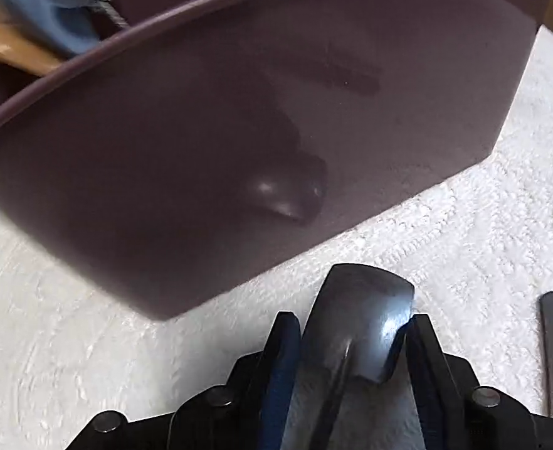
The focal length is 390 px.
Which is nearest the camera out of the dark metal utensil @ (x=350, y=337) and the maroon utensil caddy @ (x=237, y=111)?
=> That would be the maroon utensil caddy.
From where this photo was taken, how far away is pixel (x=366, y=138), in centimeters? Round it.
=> Estimated at 10 cm.
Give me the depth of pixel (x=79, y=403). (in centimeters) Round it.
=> 13 cm, roughly.
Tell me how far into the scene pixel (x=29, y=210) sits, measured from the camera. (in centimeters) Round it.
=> Depth: 7 cm.
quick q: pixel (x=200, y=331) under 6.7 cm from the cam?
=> Nope.
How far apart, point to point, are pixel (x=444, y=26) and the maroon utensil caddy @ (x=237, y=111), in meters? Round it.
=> ~0.05 m
